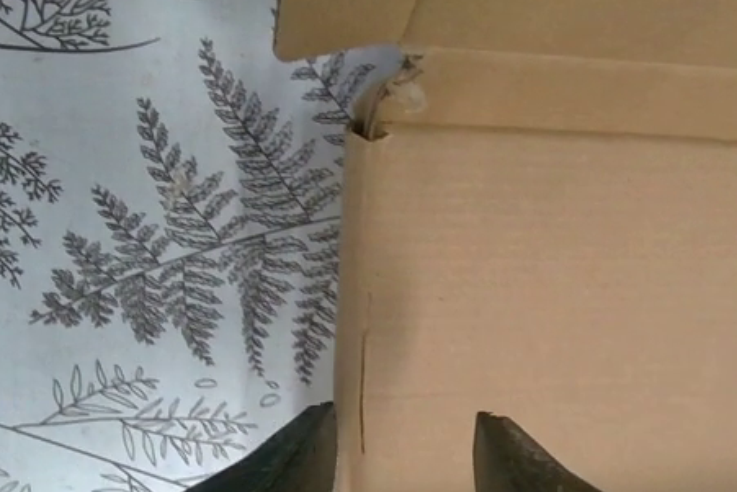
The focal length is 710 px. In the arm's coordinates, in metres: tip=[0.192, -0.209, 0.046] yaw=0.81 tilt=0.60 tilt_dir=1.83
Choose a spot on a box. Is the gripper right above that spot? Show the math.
Box: pixel (719, 224)
Going straight down, the gripper lands at: (351, 365)
Gap right in the image ≈ 0.102 m
Gap up in the image ≈ 0.032 m
Image right, in the arm's axes = (cos(yaw), sin(yaw)) = (cos(0.81), sin(0.81)) = (0.689, 0.724)
Image up, in the arm's axes = (-sin(yaw), cos(yaw)) = (-0.724, 0.689)
Move = gap right · image right + gap up · image up = 0.102 · (0.689, 0.724) + 0.032 · (-0.724, 0.689) = (0.047, 0.096) m
Target = tip + move = (0.192, -0.209) + (0.047, 0.096) = (0.239, -0.113) m
Distance to move = √(0.047² + 0.096²) = 0.107 m
Lined up (within 0.02 m)? 0.107 ≥ 0.02, so no
